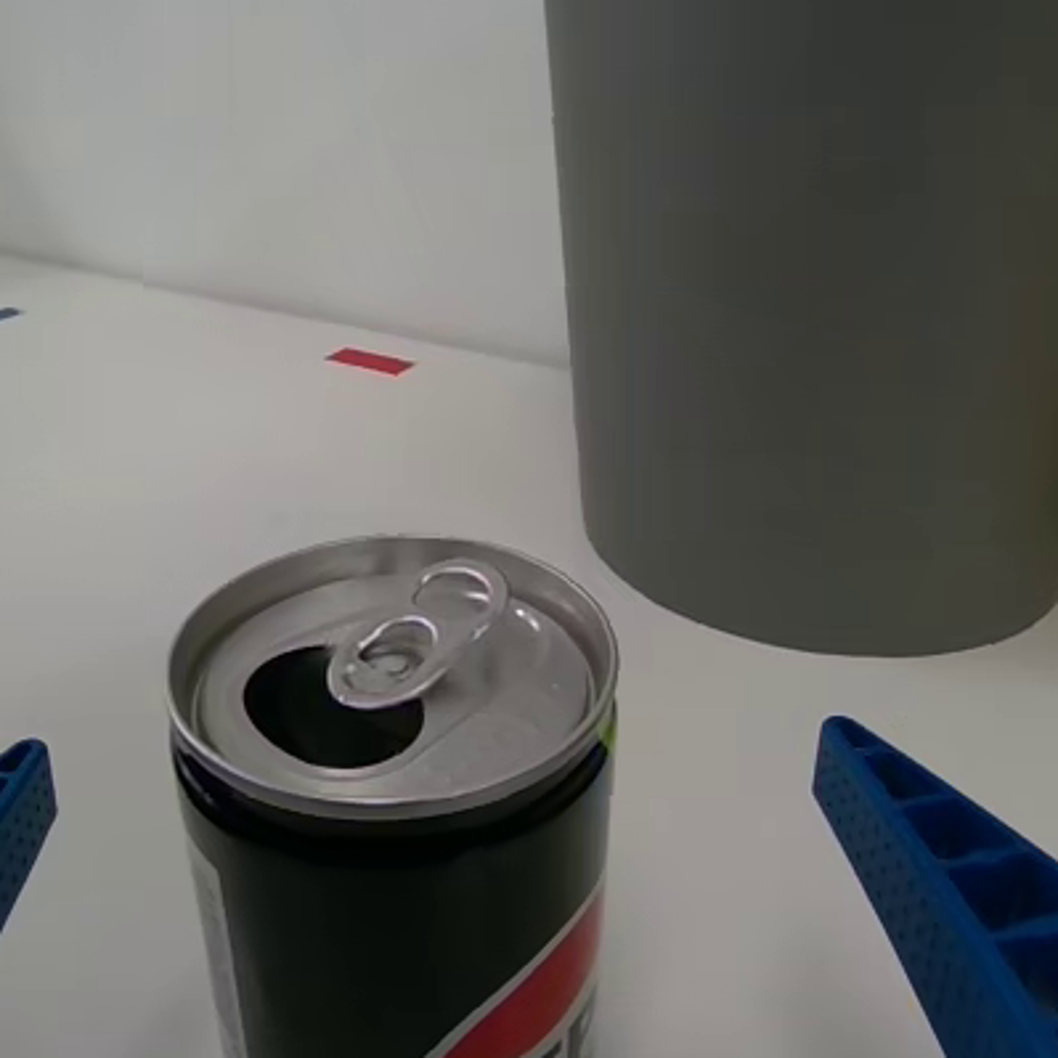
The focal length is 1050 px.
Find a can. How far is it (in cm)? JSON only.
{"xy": [401, 905], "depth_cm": 10.2}
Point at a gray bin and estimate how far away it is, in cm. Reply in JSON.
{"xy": [839, 192], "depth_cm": 23.3}
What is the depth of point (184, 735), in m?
0.108
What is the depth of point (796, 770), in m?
0.247
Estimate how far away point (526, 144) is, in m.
0.483
